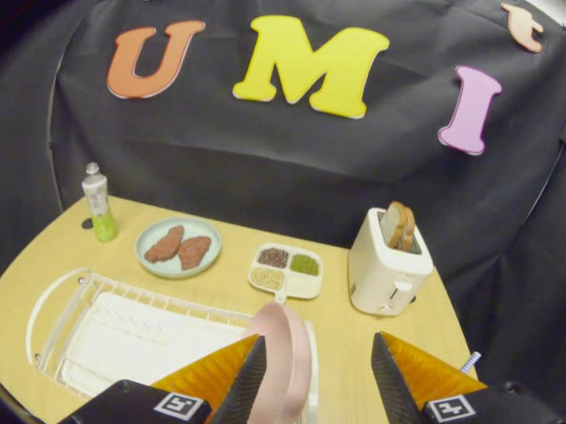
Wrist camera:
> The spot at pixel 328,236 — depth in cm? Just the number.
78.9
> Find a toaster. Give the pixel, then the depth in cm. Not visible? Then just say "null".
385,273, 42.6 cm
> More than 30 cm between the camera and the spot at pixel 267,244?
Yep
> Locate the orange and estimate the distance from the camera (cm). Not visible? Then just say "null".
null
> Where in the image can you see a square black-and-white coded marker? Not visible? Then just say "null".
180,405
